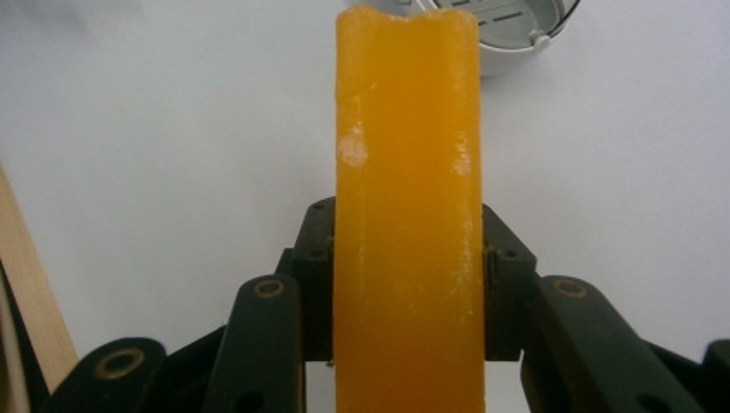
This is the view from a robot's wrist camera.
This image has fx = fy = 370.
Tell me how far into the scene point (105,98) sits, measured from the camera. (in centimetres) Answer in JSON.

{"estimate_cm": 23.3}

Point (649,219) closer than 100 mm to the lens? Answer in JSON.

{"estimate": false}

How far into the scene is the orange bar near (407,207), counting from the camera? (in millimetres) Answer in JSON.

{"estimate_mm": 74}

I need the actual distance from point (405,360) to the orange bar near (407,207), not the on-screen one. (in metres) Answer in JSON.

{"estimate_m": 0.030}

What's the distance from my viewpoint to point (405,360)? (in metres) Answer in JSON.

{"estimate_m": 0.072}

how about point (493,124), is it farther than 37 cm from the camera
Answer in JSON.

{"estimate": false}

